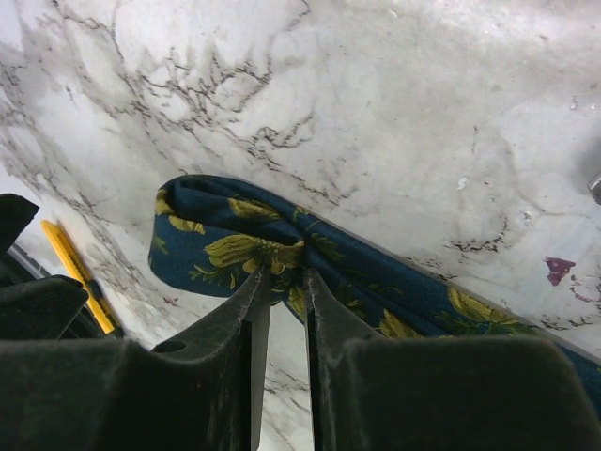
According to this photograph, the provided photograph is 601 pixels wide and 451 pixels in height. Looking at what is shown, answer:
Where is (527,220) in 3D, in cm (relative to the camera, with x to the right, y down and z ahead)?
(6.9, -0.2, 11.2)

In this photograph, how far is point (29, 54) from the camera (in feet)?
0.72

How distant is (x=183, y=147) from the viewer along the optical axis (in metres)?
0.18

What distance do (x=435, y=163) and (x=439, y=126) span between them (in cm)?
1.2

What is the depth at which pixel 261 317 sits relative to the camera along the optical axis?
4.91 inches

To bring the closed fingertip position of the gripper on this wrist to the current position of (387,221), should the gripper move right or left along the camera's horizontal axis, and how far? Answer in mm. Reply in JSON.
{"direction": "right", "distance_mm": 37}

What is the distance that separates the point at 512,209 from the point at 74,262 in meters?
0.28

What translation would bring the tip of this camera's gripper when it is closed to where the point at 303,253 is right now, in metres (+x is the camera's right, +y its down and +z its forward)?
(0.006, -0.009, -0.001)

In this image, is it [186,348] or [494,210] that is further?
[494,210]

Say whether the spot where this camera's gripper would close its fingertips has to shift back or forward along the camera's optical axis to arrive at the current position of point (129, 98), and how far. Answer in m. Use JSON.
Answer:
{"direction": "forward", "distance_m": 0.038}

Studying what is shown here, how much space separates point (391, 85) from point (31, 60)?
8.92 inches

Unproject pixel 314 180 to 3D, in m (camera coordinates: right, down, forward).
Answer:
(0.004, -0.019, 0.147)

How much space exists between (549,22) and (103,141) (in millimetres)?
213

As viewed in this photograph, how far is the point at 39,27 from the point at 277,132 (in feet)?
0.56

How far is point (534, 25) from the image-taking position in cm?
9.7

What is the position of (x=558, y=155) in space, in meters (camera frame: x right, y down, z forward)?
(0.072, -0.021, 0.103)

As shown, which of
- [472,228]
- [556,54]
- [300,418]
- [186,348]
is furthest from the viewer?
[300,418]

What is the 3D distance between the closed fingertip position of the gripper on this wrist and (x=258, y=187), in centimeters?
4.1

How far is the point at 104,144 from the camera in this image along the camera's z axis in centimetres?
21.0

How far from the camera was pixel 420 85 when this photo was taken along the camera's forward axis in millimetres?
116

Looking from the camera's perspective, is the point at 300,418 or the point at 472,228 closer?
the point at 472,228

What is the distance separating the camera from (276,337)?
0.19m

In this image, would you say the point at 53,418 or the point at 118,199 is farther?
the point at 118,199

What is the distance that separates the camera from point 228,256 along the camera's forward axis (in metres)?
0.14

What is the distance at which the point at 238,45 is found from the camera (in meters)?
0.14

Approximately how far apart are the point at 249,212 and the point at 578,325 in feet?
0.39

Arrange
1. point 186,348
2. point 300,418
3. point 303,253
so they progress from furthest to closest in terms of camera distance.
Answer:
point 300,418 → point 303,253 → point 186,348
